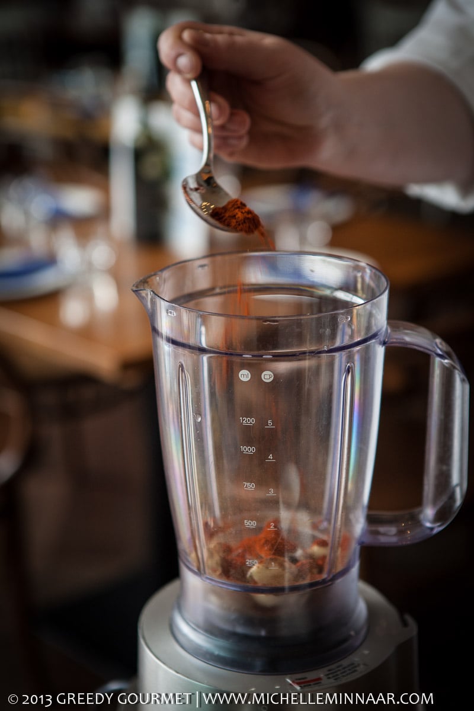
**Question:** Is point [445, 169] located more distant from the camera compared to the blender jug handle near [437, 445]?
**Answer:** yes

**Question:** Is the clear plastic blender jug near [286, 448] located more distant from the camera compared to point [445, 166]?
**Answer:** no

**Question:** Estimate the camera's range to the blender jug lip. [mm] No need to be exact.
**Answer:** 767 mm

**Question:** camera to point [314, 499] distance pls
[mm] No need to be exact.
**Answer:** 721 mm

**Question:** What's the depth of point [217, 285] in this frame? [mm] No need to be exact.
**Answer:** 778 mm

